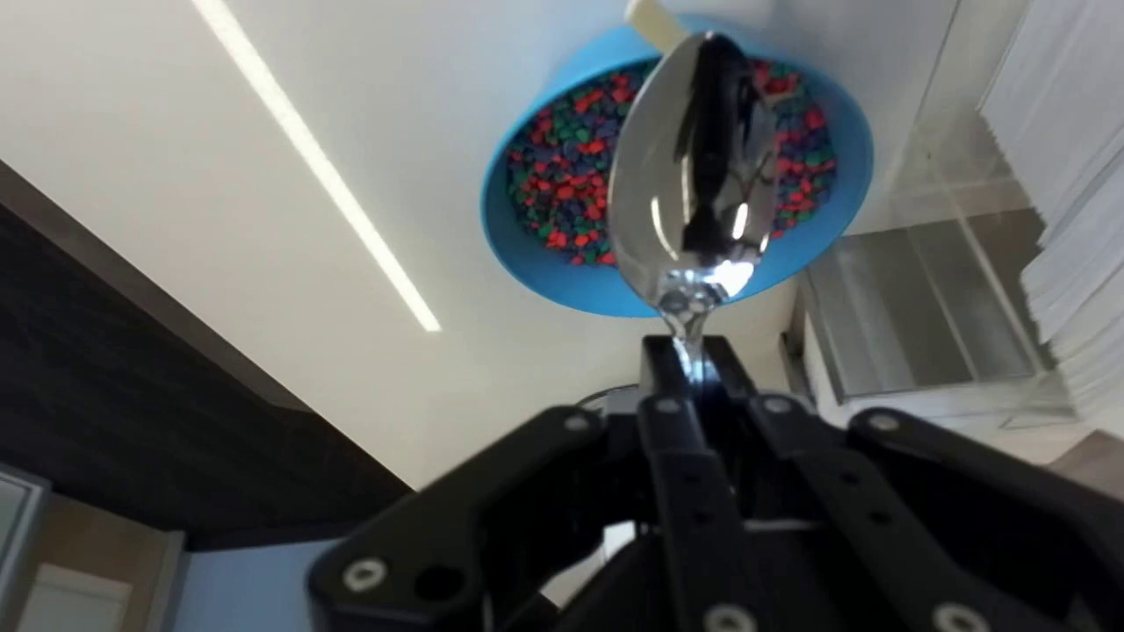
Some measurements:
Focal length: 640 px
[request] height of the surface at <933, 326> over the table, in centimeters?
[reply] Its height is 8 centimeters.
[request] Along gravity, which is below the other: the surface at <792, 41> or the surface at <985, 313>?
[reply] The surface at <792, 41> is lower.
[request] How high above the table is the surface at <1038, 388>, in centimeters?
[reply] Its height is 13 centimeters.
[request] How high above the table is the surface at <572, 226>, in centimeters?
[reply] It's 4 centimeters up.
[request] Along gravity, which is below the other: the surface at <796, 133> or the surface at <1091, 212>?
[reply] It's the surface at <796, 133>.
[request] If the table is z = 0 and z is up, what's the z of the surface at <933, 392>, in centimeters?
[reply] Its height is 12 centimeters.
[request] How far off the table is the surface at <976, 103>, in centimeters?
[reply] Its height is 0 centimeters.
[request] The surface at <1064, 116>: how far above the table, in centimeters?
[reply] Its height is 7 centimeters.
